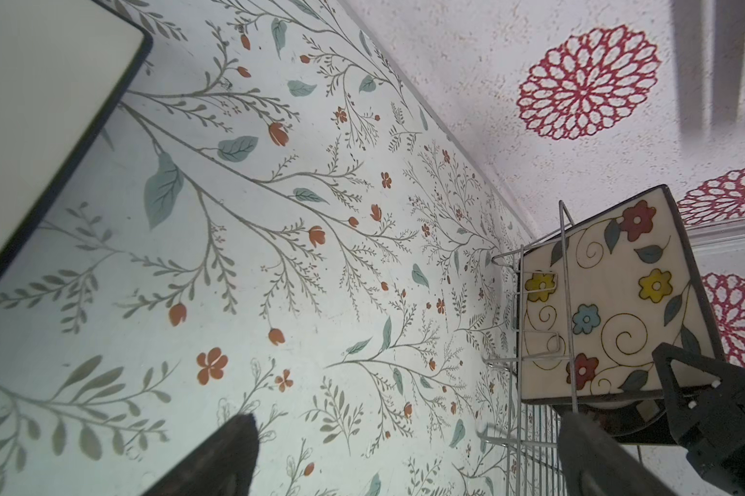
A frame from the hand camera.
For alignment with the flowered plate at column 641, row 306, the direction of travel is right.
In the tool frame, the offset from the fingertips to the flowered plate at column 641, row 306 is 0.242 m to the right, 0.112 m down and 0.208 m forward.
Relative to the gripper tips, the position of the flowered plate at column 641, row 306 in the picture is higher.
